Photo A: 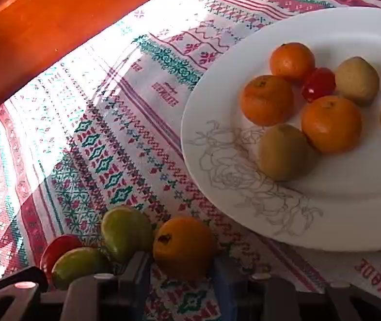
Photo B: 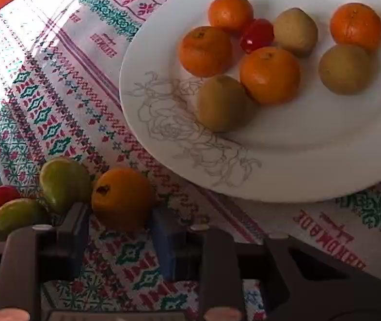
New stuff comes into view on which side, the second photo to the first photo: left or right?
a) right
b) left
b
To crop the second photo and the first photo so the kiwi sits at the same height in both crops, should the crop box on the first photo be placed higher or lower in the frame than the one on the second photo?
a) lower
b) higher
a
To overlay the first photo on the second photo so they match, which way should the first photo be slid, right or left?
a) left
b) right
a
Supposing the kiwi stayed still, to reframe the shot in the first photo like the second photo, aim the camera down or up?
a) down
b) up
a
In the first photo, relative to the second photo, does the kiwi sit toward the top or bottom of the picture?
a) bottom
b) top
a
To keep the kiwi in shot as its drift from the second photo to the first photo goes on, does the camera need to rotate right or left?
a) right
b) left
a
